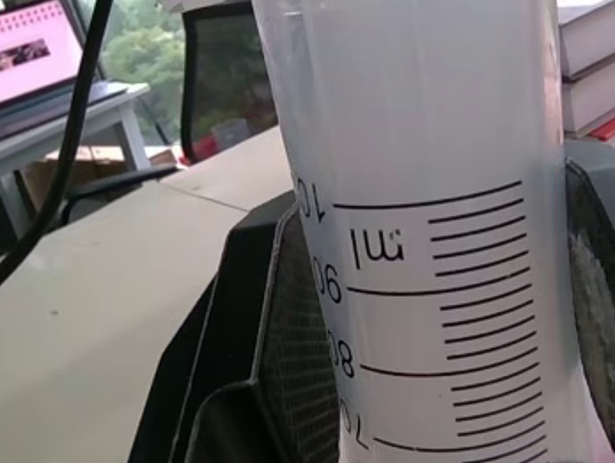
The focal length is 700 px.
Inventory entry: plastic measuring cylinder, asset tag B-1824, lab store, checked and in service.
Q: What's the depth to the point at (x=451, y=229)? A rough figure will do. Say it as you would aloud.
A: Three inches
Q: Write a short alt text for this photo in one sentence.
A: A translucent plastic measuring container with a millilitre scale is held in a gripper, with a table and a window behind it.
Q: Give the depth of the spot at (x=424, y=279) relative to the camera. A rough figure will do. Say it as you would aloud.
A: Three inches
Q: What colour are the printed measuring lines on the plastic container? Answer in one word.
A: Black
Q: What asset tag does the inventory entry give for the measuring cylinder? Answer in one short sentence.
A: The asset tag is B-1824.
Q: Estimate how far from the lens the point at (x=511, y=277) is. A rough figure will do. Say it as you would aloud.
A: Three inches
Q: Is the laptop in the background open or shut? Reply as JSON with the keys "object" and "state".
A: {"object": "laptop", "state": "open"}
